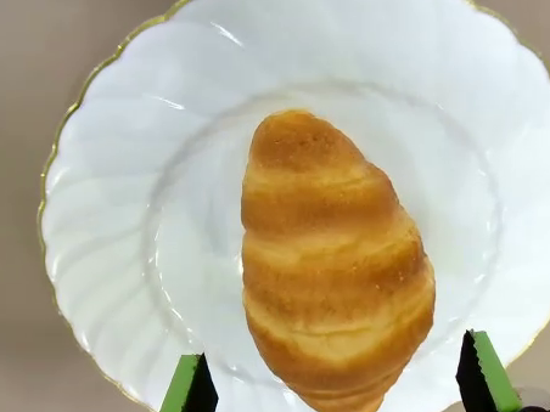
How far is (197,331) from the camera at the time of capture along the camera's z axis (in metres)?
0.181

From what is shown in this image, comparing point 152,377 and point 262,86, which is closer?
point 262,86

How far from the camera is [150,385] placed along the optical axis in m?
0.191

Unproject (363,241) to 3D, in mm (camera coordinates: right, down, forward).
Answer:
(26, 10, 129)

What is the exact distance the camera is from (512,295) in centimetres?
17.6

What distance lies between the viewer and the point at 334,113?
0.465ft

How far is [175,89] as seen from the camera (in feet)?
0.436

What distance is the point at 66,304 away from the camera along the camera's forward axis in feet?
0.541

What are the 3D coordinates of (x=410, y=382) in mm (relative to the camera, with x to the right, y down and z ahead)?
(67, 87, 200)

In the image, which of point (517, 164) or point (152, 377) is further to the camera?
point (152, 377)

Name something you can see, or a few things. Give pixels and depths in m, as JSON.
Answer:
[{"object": "bread", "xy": [335, 261], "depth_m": 0.128}, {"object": "white plate", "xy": [105, 202], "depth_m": 0.149}]

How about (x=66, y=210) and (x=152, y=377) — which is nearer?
(x=66, y=210)

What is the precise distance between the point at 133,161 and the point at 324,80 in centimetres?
6.8

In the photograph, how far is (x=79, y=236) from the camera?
0.503 feet

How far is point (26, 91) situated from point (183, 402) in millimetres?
120

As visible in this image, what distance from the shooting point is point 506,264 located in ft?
0.555

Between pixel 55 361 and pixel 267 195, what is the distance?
0.160m
